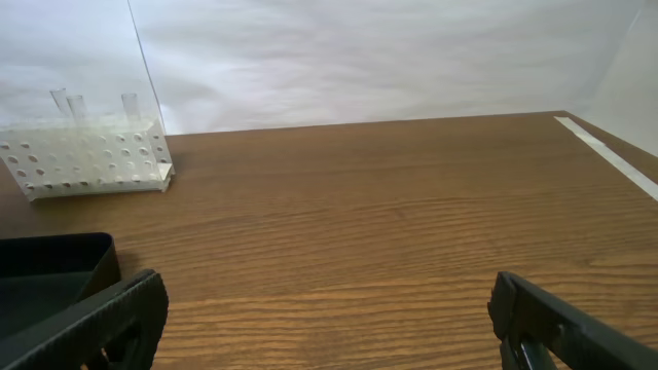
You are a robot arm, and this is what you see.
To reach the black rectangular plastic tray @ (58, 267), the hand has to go left.
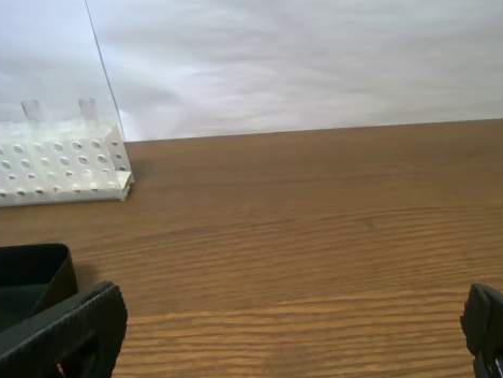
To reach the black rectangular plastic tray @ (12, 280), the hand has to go left.
